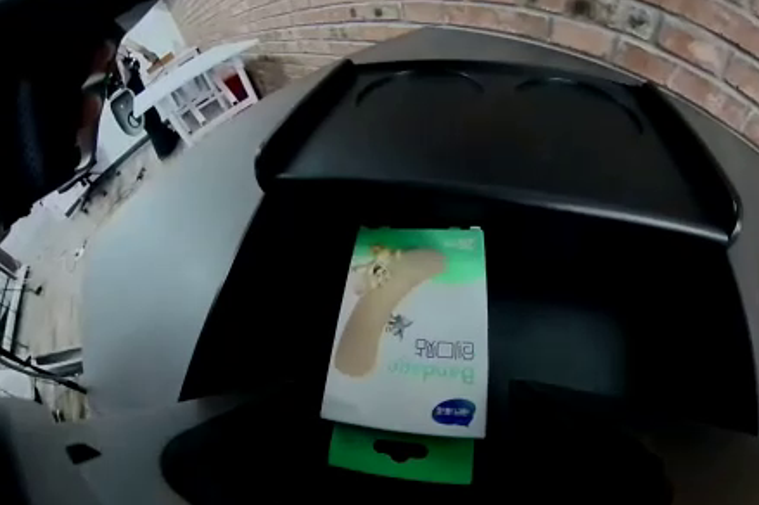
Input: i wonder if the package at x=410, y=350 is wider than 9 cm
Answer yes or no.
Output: no
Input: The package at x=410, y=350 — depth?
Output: It's roughly 8.4 cm from the lens.
